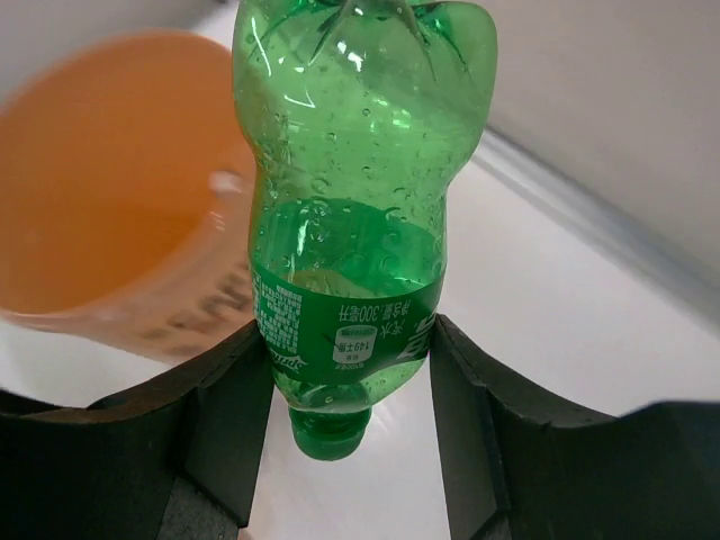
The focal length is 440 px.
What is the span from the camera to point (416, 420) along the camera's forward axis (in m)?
0.421

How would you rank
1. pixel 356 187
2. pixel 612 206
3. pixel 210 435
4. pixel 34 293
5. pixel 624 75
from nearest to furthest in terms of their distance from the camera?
pixel 210 435 < pixel 356 187 < pixel 34 293 < pixel 624 75 < pixel 612 206

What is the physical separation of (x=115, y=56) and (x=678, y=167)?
1.588 ft

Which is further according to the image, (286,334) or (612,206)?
(612,206)

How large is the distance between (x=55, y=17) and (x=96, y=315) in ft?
2.234

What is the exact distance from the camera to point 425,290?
115 millimetres

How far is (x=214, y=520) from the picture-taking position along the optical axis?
0.089 meters

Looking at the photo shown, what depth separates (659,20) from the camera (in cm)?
31.6

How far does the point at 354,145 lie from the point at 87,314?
0.702 feet

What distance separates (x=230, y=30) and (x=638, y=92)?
2.054 ft

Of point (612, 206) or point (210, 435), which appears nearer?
point (210, 435)

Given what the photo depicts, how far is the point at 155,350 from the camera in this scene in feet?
0.951

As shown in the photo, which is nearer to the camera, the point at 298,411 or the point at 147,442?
the point at 147,442

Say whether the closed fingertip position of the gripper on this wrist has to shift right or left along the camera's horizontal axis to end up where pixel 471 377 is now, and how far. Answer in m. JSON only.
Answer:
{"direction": "right", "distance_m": 0.027}

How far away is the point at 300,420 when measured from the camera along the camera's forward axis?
14.6 cm

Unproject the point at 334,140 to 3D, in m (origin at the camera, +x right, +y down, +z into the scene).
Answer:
(-0.009, -0.030, 0.106)

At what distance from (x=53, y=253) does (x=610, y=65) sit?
1.652ft

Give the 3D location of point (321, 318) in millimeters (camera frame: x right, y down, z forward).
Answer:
(-12, 13, 109)

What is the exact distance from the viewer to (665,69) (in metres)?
0.339

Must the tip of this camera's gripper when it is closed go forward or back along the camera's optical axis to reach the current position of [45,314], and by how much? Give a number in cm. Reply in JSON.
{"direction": "forward", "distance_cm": 10.1}

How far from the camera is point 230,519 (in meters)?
0.098

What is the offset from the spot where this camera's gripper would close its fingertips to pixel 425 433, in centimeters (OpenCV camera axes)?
(5.8, 13.8, 26.6)

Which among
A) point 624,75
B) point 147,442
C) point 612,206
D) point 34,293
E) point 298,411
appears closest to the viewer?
point 147,442

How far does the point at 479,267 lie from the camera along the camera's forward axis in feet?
1.567

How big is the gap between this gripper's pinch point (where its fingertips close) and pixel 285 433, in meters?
0.331

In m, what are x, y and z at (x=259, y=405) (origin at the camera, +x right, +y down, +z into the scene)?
(-0.031, 0.038, 0.122)

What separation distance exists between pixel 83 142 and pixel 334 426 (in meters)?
0.371
